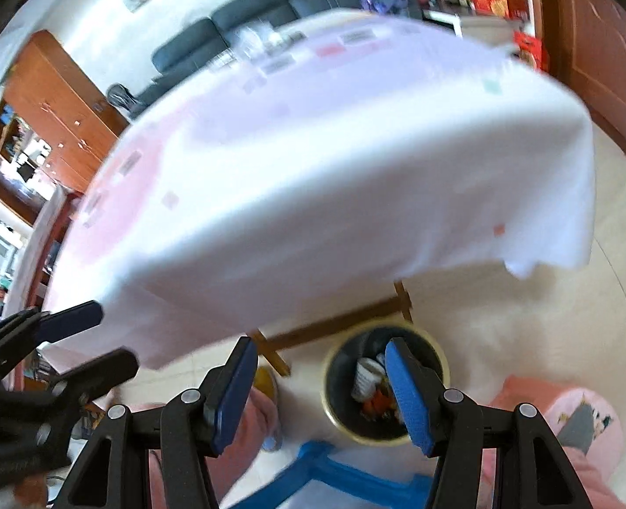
Q: Let me know the depth of the spot at pixel x=465, y=427.
A: 0.055 meters.
Q: What is the distance between the camera and the spot at pixel x=316, y=354?
A: 0.766 meters.
Q: In this picture, how far from the camera is the spot at pixel x=218, y=323?
A: 0.218 meters.
Q: Estimate how far from the lens the spot at pixel x=144, y=274 is.
A: 0.156 meters.
Q: What's the camera's distance to the spot at pixel x=447, y=398?
A: 0.068 meters.
Q: What's the z-distance of the spot at pixel x=367, y=51 from the camera?
A: 0.195 meters.
